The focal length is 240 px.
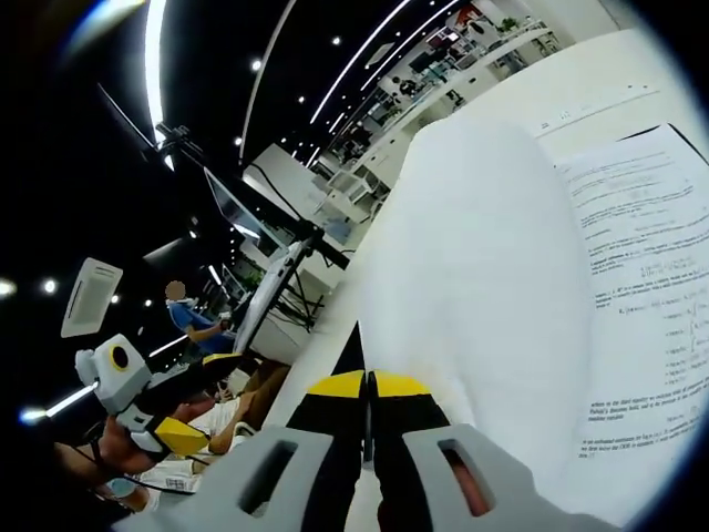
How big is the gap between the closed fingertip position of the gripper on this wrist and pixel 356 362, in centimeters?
16.3

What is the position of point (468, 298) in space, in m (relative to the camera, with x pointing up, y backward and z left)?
(-0.024, -0.195, -0.094)

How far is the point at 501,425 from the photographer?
0.323ft

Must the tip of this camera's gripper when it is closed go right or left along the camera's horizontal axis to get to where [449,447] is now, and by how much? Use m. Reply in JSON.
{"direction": "right", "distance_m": 0.021}

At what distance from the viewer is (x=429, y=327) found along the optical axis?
215 mm

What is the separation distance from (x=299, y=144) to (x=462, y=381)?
5.887 m

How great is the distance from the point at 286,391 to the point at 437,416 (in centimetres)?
40.9

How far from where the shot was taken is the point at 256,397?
98.6 centimetres

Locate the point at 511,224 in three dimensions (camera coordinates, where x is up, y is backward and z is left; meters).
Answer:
(0.046, -0.195, -0.146)

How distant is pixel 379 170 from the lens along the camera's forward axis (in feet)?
8.619

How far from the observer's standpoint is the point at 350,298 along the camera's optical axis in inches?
16.65

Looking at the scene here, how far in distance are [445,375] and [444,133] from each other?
738 millimetres

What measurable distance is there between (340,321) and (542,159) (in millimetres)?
395

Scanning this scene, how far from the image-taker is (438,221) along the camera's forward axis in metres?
0.334

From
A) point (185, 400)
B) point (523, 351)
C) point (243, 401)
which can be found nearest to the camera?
point (523, 351)

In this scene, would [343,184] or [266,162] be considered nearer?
[343,184]

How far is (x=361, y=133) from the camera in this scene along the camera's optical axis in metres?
4.391

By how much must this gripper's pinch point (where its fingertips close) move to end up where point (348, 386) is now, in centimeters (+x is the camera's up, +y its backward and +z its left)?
(1.4, 3.6, 1.0)

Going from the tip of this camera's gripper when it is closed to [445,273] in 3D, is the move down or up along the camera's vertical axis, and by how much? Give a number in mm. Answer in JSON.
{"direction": "up", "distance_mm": 60}

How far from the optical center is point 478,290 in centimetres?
19.0

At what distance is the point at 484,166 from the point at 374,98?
18.417ft

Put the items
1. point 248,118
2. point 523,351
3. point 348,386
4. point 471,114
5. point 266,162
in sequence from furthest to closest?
point 266,162
point 248,118
point 471,114
point 523,351
point 348,386

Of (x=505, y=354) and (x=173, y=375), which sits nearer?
(x=505, y=354)

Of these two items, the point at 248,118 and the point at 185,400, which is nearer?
the point at 185,400

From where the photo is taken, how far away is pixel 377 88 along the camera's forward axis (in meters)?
4.304

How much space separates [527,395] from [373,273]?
0.330 m

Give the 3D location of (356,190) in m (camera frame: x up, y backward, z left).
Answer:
(1.121, -3.103, 0.094)
